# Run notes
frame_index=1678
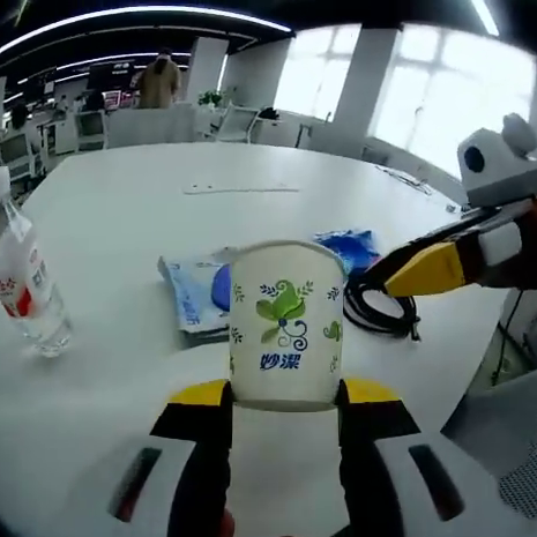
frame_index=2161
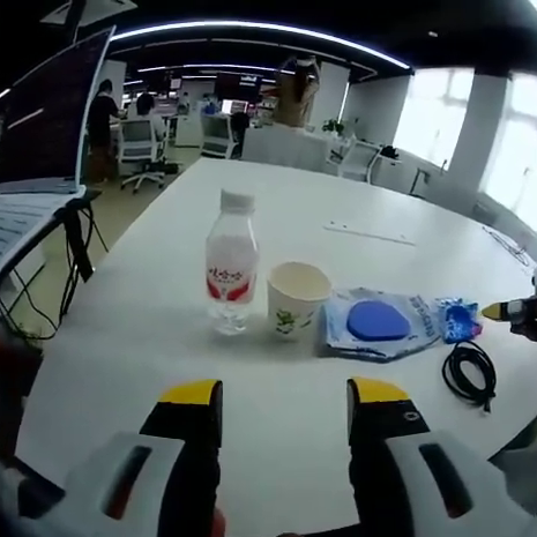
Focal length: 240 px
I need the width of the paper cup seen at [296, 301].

0.063m

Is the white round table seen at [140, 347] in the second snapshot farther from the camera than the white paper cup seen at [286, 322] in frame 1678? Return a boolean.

true

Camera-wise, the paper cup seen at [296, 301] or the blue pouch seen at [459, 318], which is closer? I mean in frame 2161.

the paper cup

